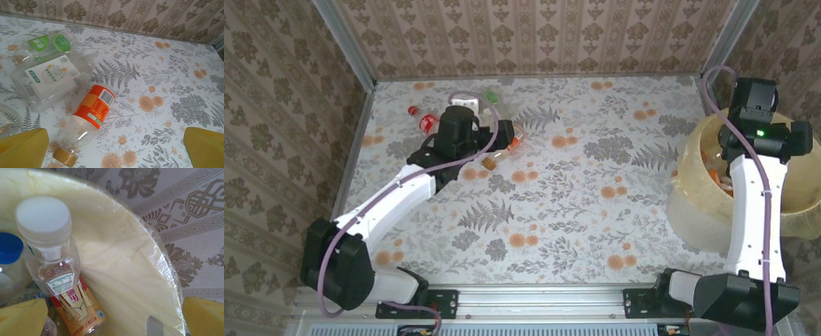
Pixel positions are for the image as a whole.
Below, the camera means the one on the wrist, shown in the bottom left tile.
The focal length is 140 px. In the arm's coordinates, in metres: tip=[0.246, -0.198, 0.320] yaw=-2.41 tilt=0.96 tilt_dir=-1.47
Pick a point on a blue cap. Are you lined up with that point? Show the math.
Blue cap: pixel (8, 246)
Spot straight below the gripper: (48, 298)
Error right in the picture ≈ -0.062 m
Error up in the picture ≈ 0.053 m
Picture right, in the arm's axes = (cos(yaw), sin(yaw)) = (cos(-2.41), sin(-2.41)) = (-0.744, -0.668)
Picture up, in the arm's axes = (-sin(yaw), cos(yaw)) = (0.668, -0.744)
Move = error right × picture right + error up × picture up = -0.062 × (-0.744, -0.668) + 0.053 × (0.668, -0.744) = (0.082, 0.002) m
Target = tip + move = (0.246, -0.198) + (0.082, 0.002) = (0.328, -0.196) m
Distance to move = √(0.082² + 0.002²) = 0.082 m
Lined up (within 0.02 m)? 0.082 ≥ 0.02, so no
